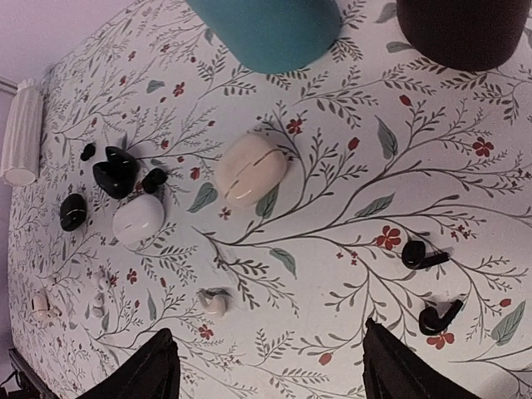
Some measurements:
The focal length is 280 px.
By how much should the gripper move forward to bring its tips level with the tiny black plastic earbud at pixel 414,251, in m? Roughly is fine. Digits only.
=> 0.06
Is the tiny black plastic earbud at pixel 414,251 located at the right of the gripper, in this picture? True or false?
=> true
